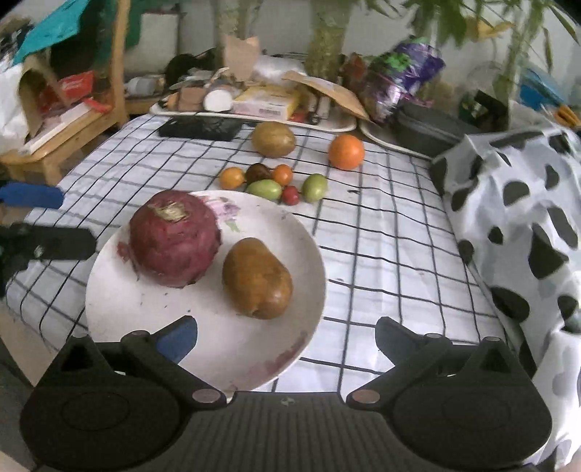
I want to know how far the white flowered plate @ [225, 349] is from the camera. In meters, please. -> 0.193
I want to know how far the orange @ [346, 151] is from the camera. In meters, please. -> 0.343
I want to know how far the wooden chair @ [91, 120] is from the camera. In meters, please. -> 0.606
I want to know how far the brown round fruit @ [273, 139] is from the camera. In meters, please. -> 0.345
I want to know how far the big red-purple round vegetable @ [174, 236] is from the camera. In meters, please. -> 0.180
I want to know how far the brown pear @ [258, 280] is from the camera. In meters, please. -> 0.191
